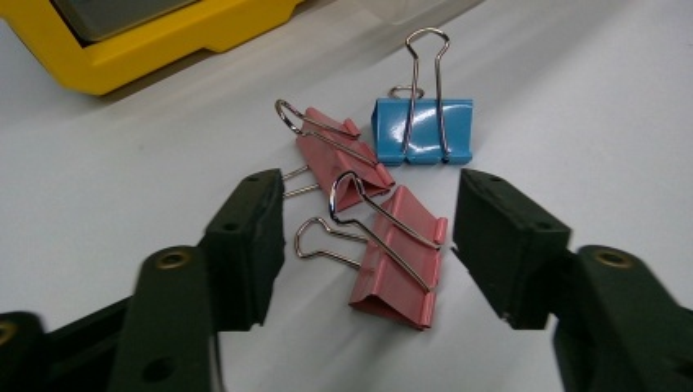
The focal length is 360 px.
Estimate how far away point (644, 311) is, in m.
0.055
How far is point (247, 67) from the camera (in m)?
0.196
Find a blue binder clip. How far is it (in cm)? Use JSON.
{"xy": [422, 126], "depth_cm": 15.2}
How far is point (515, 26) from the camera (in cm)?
22.0
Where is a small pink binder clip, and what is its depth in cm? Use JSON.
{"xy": [393, 294], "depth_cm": 11.0}
